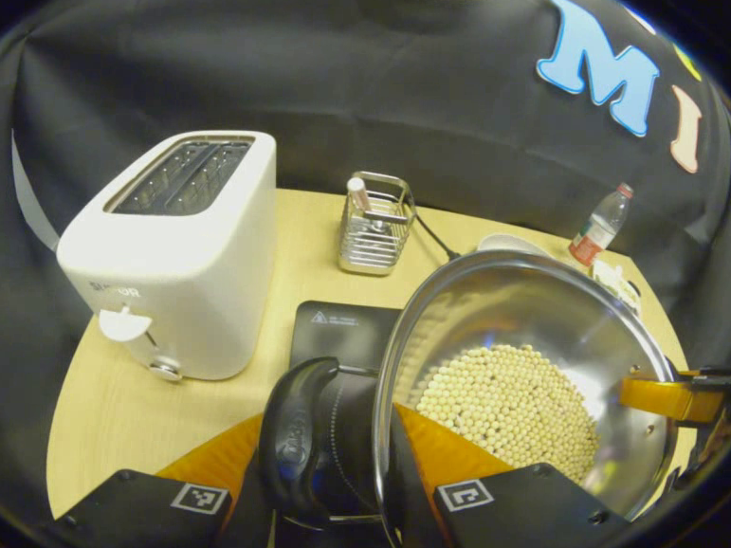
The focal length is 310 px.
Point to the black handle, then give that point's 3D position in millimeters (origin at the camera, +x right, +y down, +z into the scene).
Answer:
[295, 435], at (-24, 70, 97)

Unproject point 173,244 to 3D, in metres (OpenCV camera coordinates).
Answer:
(-0.099, -0.018, 0.134)

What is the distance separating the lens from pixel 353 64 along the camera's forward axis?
0.32 meters

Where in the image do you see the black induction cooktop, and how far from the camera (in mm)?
(338, 330), 260 mm

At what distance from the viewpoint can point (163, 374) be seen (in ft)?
0.67

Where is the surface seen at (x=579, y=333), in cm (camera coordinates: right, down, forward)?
(20.7, 6.2, 23.0)

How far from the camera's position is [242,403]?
0.23 m

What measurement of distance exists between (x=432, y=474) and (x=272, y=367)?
21.8 cm

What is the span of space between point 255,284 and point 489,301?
0.639 ft

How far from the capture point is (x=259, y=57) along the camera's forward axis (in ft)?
0.94

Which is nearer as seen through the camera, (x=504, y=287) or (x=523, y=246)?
(x=504, y=287)

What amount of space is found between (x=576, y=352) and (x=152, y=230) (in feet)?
1.17

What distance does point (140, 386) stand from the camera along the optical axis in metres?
0.21

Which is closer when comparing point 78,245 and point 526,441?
point 78,245

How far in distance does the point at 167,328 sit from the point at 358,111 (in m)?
0.40

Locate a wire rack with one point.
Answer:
(375, 222)

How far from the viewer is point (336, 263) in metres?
0.38

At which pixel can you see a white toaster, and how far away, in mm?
[176, 255], 130 mm

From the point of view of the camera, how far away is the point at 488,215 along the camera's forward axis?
554 mm

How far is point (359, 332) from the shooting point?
26.3 cm

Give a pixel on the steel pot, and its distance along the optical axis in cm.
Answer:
(528,311), 23.6 cm
